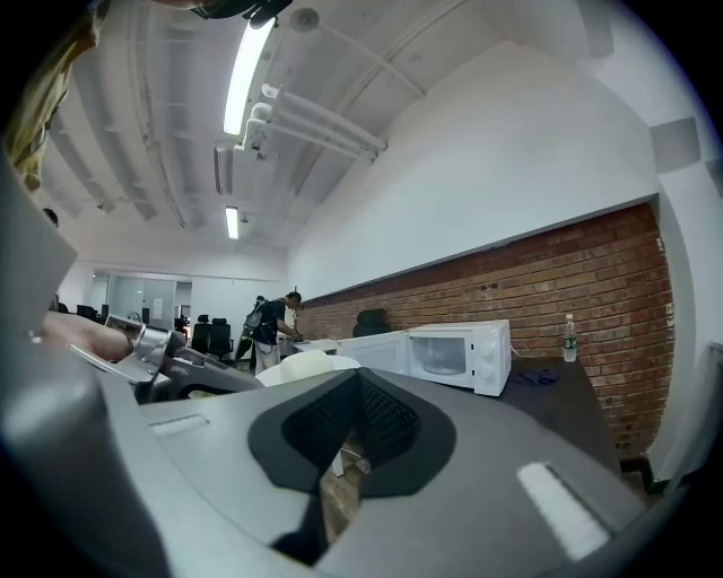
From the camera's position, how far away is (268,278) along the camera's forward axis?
14.510ft

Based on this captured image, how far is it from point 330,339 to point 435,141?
2.763m

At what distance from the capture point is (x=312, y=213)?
324.5 cm

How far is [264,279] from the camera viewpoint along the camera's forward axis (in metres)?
4.368

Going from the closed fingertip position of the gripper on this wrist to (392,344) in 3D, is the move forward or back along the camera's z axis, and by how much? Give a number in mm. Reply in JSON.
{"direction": "forward", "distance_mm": 668}

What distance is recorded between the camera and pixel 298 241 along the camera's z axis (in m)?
3.908

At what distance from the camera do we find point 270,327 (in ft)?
6.221

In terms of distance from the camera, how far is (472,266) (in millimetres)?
1004

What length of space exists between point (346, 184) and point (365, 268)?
4.334 ft

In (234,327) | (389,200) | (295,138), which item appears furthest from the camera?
(234,327)

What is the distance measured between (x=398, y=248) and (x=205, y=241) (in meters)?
5.139

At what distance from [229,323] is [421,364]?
4776 mm

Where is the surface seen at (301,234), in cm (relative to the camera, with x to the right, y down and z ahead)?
(-143.0, -123.3, 378.9)

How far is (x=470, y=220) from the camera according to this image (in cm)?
89.7

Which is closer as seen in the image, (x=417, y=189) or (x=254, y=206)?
(x=417, y=189)

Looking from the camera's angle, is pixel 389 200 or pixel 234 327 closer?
pixel 389 200

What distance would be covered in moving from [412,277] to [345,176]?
71.97 inches

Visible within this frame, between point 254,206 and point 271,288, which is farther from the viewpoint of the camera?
point 271,288

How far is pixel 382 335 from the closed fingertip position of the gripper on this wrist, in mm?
673

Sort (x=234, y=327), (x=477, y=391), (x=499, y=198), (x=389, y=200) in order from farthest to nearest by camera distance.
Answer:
(x=234, y=327)
(x=389, y=200)
(x=499, y=198)
(x=477, y=391)

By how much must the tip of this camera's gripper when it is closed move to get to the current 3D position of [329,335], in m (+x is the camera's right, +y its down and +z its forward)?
(-0.522, 0.746, 2.569)

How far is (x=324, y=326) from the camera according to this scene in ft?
9.269

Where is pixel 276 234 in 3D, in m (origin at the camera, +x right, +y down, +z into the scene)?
(-2.182, -1.336, 3.979)

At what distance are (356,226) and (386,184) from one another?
1.906ft

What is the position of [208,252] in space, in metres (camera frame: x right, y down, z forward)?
(-4.110, -0.921, 3.615)

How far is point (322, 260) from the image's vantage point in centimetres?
265.2

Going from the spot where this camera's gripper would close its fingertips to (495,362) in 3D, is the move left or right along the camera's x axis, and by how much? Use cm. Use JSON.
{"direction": "right", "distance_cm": 46.7}
